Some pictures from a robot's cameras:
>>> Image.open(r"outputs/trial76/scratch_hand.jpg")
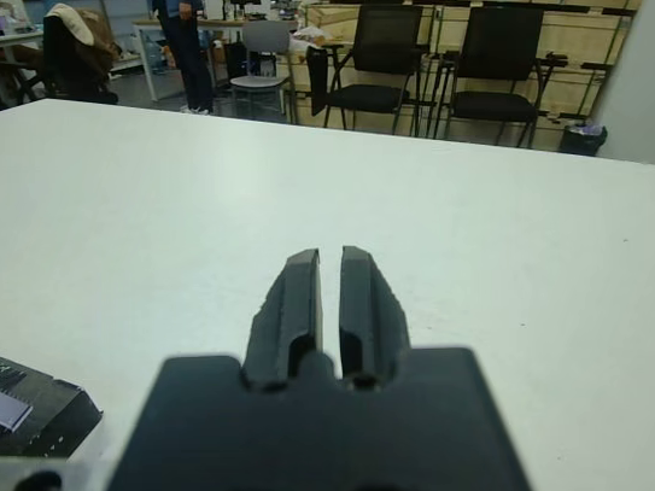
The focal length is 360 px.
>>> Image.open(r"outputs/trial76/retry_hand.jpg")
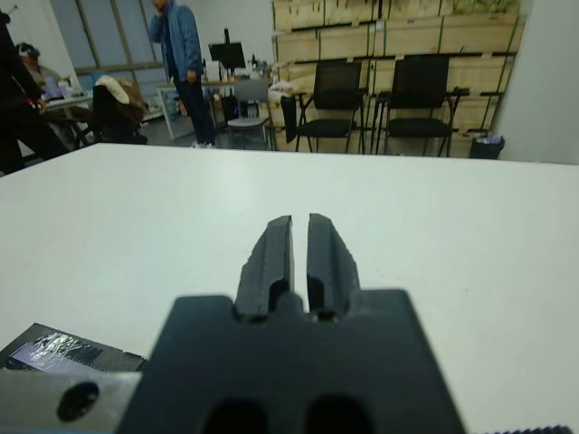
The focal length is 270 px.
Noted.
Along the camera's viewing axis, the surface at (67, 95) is 274.0cm out.
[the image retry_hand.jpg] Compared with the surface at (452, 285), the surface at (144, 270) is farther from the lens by 4.6cm.
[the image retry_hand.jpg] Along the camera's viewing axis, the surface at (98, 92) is 203.2cm out.
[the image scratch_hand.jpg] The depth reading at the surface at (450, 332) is 23.8cm.
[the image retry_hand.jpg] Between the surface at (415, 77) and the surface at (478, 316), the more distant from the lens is the surface at (415, 77).
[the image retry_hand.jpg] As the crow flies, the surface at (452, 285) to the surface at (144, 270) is 31.8cm.
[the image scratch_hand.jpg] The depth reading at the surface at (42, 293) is 27.0cm.
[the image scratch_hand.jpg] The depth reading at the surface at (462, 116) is 201.3cm.
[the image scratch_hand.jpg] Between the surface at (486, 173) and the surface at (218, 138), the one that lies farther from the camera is the surface at (218, 138).
